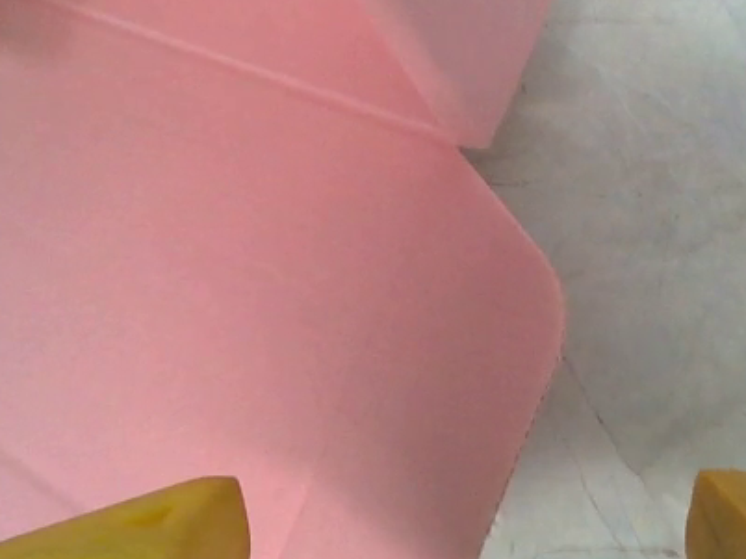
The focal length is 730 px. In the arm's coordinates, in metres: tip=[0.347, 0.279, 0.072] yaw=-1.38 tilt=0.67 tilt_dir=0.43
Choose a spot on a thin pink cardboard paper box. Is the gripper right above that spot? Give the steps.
Thin pink cardboard paper box: at (147, 255)
Going straight down, the gripper lands at: (514, 466)
Offset right in the image ~ -0.086 m
Offset up in the image ~ 0.046 m
Image right, in the arm's axes = (cos(yaw), sin(yaw)) = (cos(-1.38), sin(-1.38)) = (0.190, -0.982)
Image up, in the arm's axes = (-sin(yaw), cos(yaw)) = (0.982, 0.190)
Move = offset right * image right + offset up * image up = -0.086 * (0.190, -0.982) + 0.046 * (0.982, 0.190) = (0.029, 0.093) m
Goal = tip + move = (0.347, 0.279) + (0.029, 0.093) = (0.376, 0.372) m
Distance to move = sqrt(0.029**2 + 0.093**2) = 0.097 m
Lined up (within 0.02 m)? 0.097 >= 0.02, so no
